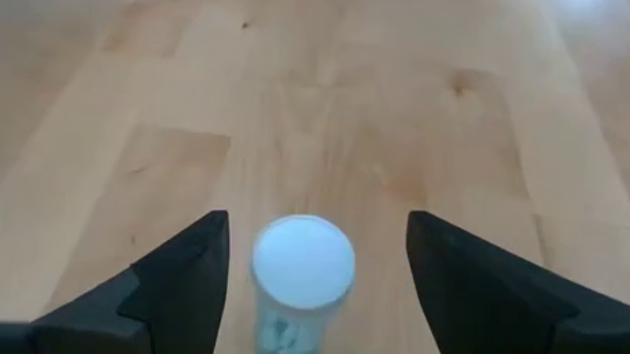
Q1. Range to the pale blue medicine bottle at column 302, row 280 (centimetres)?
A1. The depth is 10.4 centimetres.

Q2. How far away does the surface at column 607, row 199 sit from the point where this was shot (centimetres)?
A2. Somewhere near 21.5 centimetres.

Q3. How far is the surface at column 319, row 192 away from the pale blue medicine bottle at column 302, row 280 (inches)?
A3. Estimated: 3.8 inches.

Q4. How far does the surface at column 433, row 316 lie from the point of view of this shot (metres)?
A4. Around 0.094 metres.

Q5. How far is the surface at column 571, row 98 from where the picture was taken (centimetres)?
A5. 25.7 centimetres.

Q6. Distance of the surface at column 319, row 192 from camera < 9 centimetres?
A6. No

